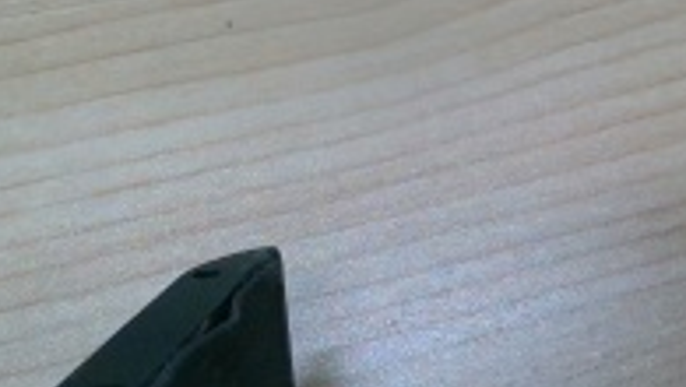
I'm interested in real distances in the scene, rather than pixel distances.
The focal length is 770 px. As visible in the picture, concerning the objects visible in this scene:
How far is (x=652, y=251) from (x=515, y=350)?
2.6cm

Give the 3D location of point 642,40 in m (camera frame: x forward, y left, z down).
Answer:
(0.129, -0.052, -0.027)

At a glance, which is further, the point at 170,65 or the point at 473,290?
the point at 170,65

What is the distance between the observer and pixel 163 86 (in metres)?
0.140

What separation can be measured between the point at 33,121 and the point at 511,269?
0.275 ft

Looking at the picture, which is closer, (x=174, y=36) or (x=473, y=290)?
(x=473, y=290)

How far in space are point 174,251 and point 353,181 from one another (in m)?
0.029

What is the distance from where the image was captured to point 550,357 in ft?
0.331

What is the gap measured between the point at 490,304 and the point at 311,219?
3.1 centimetres

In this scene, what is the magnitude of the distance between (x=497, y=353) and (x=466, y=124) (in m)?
0.040

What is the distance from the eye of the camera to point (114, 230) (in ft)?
0.411

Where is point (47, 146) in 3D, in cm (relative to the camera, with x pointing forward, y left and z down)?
(13.7, 4.7, -0.7)

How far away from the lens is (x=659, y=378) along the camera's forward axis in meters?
0.096

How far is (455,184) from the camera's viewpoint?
0.119m

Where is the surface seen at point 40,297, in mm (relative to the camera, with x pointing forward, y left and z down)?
(121, 43, 15)

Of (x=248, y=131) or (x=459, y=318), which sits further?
(x=248, y=131)

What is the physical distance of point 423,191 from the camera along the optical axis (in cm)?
11.9

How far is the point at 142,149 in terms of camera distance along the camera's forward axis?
0.436 ft

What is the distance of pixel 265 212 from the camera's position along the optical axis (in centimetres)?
12.2

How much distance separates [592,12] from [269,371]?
0.292ft

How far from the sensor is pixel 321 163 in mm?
126
